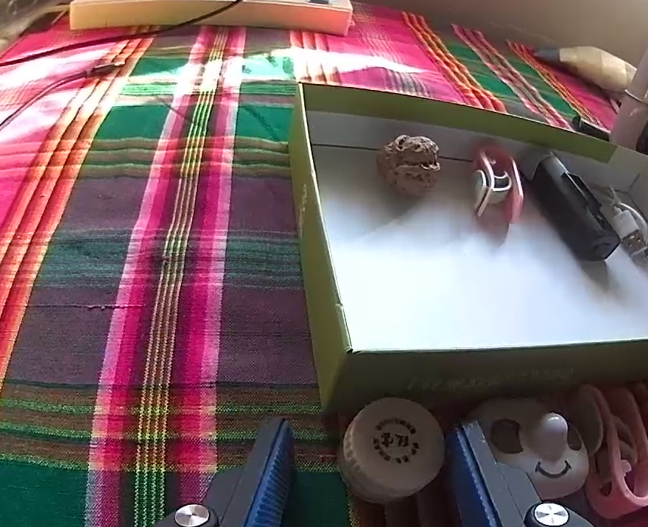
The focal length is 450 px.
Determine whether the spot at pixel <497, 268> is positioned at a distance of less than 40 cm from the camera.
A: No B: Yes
B
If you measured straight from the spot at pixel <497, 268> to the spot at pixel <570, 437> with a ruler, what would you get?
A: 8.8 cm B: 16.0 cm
A
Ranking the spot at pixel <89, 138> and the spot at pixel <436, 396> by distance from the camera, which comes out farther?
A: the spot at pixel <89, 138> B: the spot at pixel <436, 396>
A
